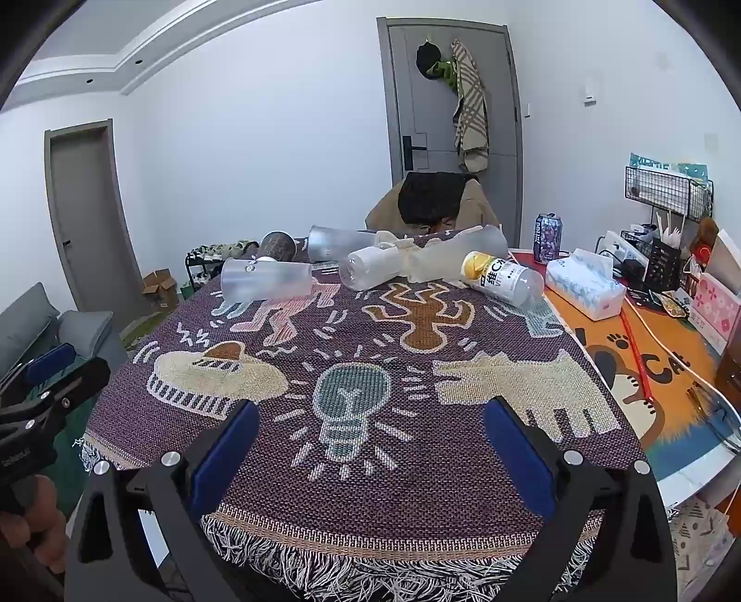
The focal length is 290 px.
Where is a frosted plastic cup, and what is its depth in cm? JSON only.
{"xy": [248, 281], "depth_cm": 45.8}
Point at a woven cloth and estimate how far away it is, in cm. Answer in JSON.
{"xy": [371, 481], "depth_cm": 19.6}
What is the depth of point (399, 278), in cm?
52.3
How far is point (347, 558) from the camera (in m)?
0.140
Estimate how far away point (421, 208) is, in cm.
108.7
